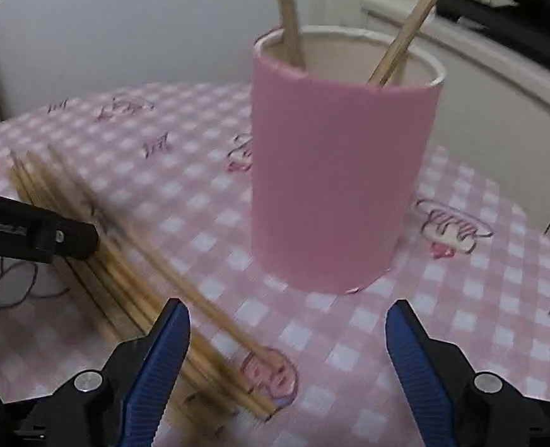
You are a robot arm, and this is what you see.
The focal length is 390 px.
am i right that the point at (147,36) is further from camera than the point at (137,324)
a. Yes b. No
a
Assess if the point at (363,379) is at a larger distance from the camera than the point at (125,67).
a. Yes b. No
b
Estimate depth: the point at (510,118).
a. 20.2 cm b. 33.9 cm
b
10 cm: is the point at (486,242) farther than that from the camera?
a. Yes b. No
a
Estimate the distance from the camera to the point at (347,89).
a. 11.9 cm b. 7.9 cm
a
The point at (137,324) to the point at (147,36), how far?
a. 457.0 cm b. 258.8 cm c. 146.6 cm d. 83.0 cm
c
